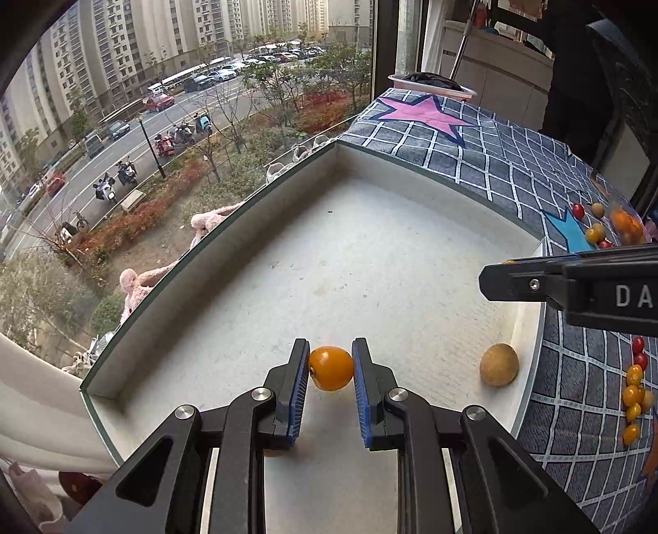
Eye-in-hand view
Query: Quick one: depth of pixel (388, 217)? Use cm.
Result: Depth: 20.2 cm.
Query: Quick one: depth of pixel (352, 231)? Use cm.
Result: Depth: 19.3 cm.
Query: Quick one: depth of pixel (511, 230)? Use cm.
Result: Depth: 17.2 cm.
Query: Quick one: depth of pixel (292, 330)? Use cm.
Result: Depth: 14.8 cm.
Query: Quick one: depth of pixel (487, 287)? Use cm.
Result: Depth: 11.5 cm.
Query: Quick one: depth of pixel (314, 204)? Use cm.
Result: Depth: 21.0 cm.
